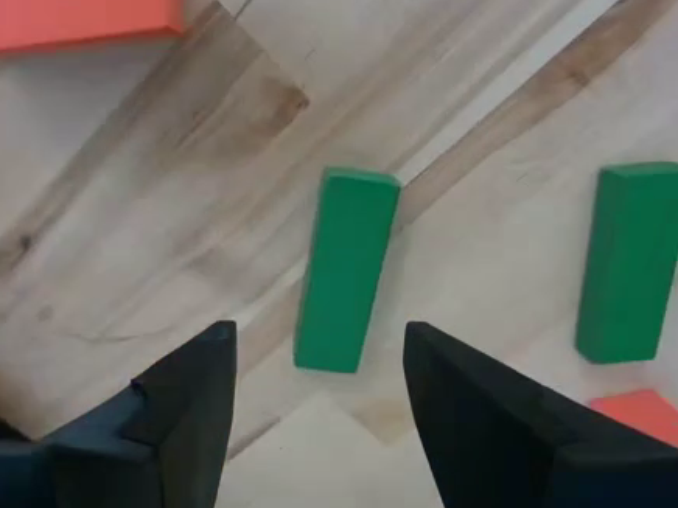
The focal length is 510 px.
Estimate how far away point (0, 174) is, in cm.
17.6
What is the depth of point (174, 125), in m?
0.172
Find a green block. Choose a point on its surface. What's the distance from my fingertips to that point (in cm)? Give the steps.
Where the fingertips would meet: pixel (330, 347), depth: about 11.0 cm
Green block: pixel (344, 267), depth: about 17.9 cm
Forward = object depth - fingertip depth = 17.9 - 11.0 = 6.9 cm
Right of the fingertips: about 1.1 cm
Down from the fingertips: about -1.6 cm
Total distance = sqrt(forward^2 + right^2 + down^2) = sqrt(6.9^2 + 1.1^2 + (-1.6)^2) = 7.2 cm
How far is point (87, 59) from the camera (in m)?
0.163
